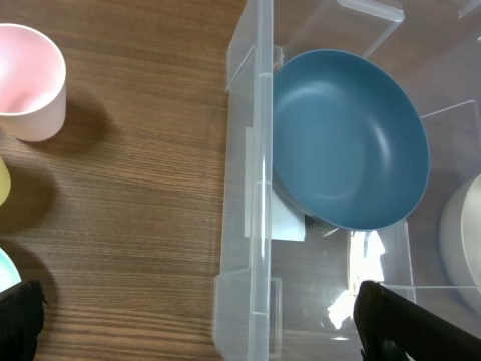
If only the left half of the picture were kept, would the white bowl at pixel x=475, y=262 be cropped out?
yes
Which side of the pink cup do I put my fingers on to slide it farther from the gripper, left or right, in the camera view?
right
